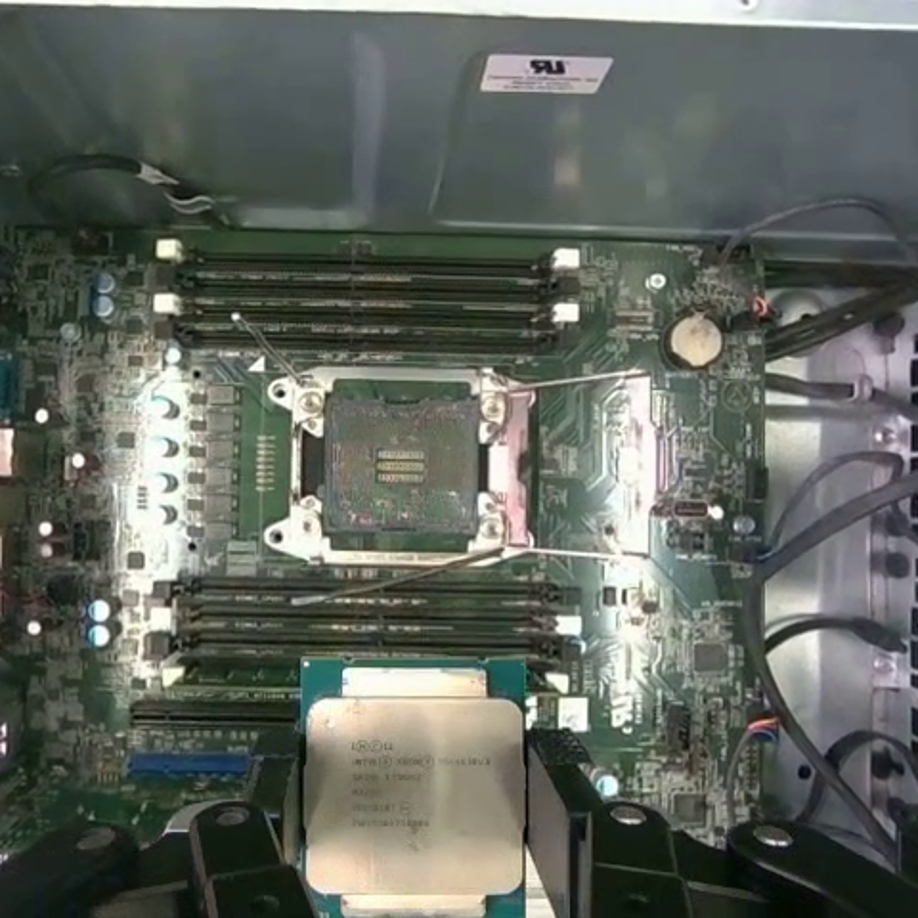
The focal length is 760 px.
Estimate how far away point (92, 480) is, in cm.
29.3
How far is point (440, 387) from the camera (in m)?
0.295
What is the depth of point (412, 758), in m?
0.144
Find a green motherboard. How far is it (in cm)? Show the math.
Location: (500, 431)
Edge pixels: (4, 537), (753, 555)
Size in pixels = sqrt((753 - 4)^2 + (555 - 537)^2) = 749 px
Real size: about 28.6 cm
Distance = focal length * real size / size in pixels = 760 * 28.6 / 749 = 29.0 cm
